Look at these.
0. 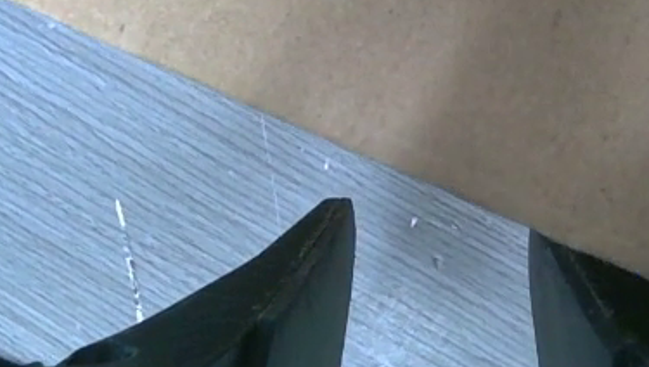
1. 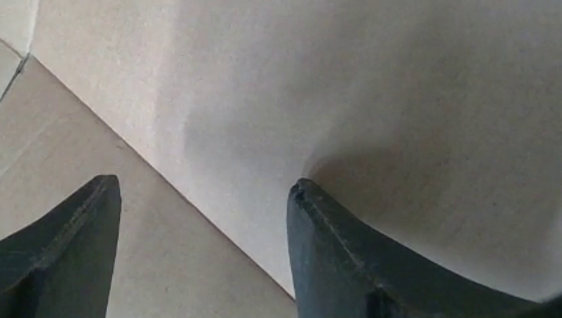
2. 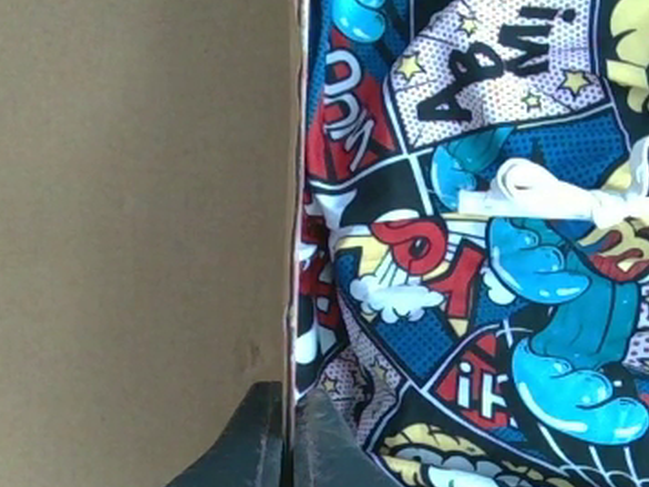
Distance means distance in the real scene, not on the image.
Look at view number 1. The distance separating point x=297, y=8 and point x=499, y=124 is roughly five centimetres.
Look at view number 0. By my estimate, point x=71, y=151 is twenty-seven centimetres from the camera.
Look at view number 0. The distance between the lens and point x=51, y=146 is twenty-eight centimetres.
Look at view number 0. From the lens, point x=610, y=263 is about ten centimetres away.
